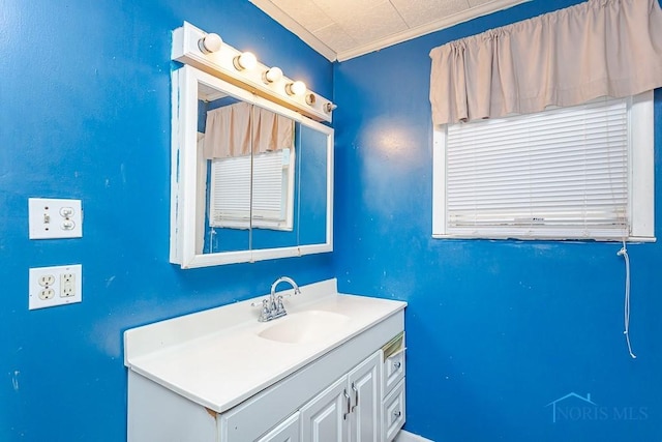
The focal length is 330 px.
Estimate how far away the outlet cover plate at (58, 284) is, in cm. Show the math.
Opposite edges: (28, 287), (82, 287)
Actual span ≈ 15.8 cm
Span in pixels = 82 − 28 = 54 px
Depth = focal length × actual span / span in pixels = 330 × 15.8 / 54 = 96.6 cm
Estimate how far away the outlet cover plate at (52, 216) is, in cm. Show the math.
Opposite edges: (28, 218), (83, 218)
Actual span ≈ 16.1 cm
Span in pixels = 83 − 28 = 55 px
Depth = focal length × actual span / span in pixels = 330 × 16.1 / 55 = 96.6 cm
